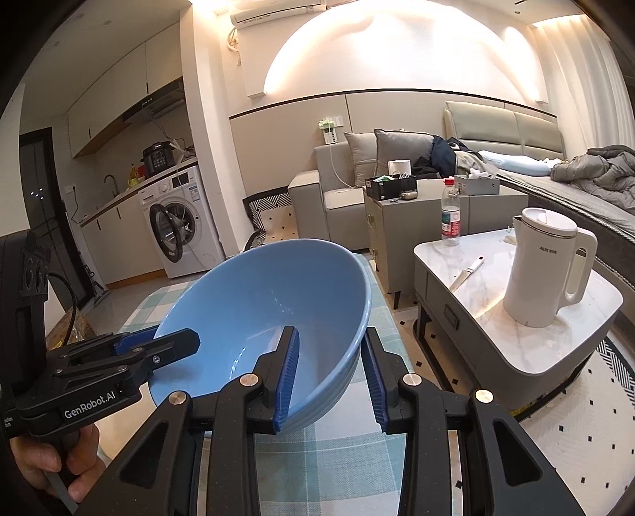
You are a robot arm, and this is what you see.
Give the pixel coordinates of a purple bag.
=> This photo doesn't show any purple bag.
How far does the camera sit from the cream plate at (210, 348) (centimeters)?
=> I can't find the cream plate in this picture.
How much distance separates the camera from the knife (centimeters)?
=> Around 59.5 centimeters.
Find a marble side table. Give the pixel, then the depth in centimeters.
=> (496, 313), 45.1 centimeters
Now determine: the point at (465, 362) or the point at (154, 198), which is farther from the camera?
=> the point at (154, 198)
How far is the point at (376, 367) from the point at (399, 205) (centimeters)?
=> 80.9 centimeters
